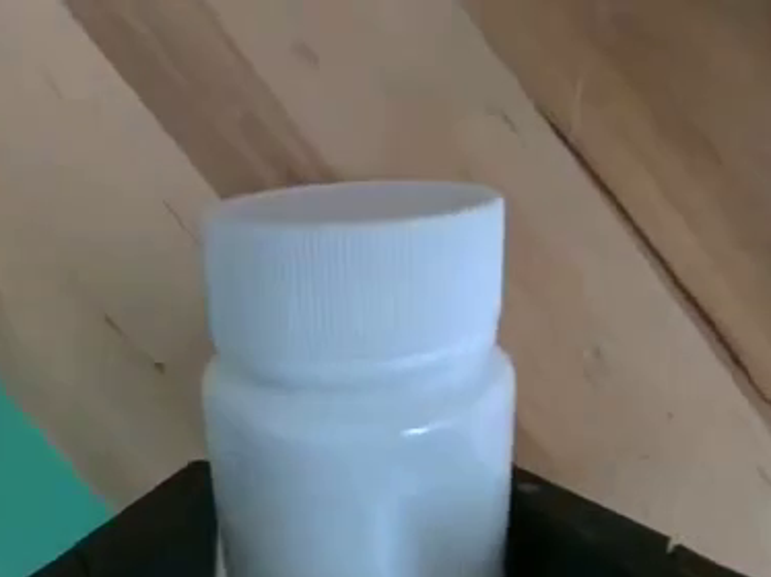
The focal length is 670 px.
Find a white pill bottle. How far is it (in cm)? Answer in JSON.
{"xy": [361, 474], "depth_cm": 7.8}
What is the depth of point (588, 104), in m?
0.083
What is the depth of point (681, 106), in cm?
8.0
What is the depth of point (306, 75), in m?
0.093
